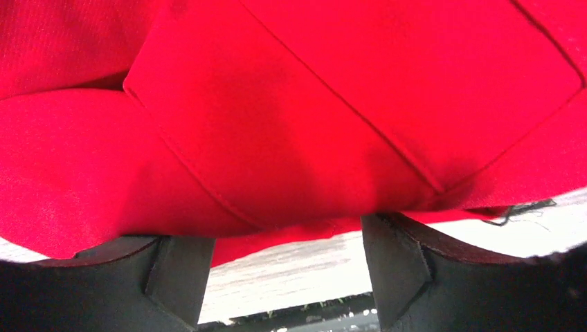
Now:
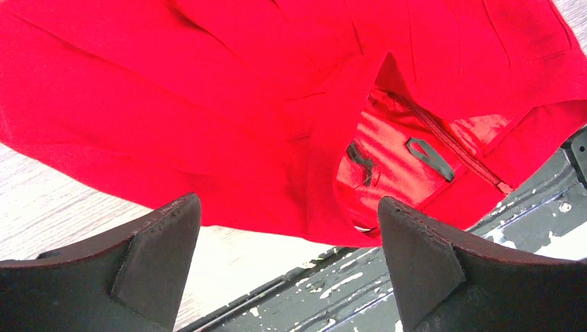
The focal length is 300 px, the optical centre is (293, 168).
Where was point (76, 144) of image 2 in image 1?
out of view
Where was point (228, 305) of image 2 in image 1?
out of view
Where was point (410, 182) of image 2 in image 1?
hidden
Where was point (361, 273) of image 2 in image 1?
out of view
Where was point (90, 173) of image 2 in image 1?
out of view
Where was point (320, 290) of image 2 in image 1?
out of view
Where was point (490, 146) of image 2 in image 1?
out of view
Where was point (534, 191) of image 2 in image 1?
out of view
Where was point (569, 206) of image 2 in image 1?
out of view
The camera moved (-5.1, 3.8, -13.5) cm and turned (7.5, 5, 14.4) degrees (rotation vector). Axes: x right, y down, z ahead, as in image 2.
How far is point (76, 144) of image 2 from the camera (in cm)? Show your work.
Same point in image 1: out of view, so can't triangulate
Depth ≈ 24.3 cm
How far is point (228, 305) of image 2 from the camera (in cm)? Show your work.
Same point in image 1: out of view, so can't triangulate
Depth ≈ 30.4 cm
